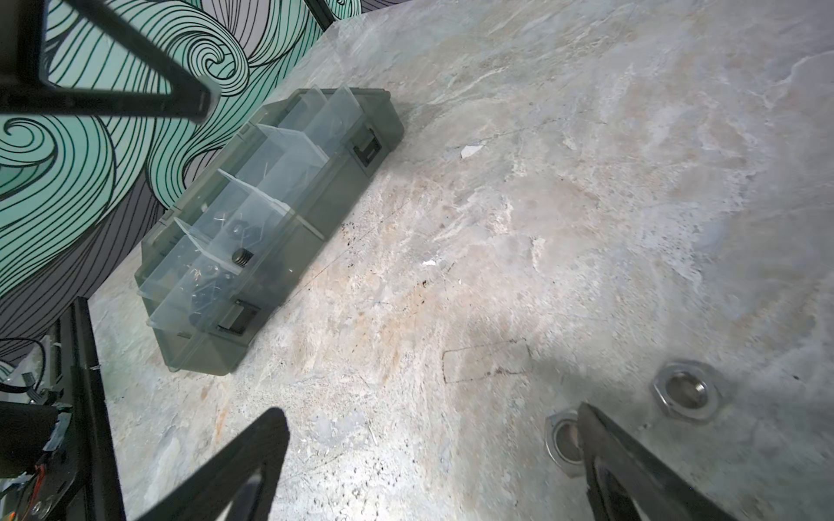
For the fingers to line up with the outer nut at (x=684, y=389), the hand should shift 0.114 metres right.
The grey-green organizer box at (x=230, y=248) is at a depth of 0.287 metres.
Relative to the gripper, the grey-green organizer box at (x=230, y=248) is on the left.
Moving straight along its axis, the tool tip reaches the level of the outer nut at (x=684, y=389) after 0.027 metres.
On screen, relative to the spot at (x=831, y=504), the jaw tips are higher.
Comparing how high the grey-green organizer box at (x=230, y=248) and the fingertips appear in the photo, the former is higher.
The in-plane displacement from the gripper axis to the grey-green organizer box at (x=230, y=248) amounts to 0.192 metres left and 0.036 metres down.
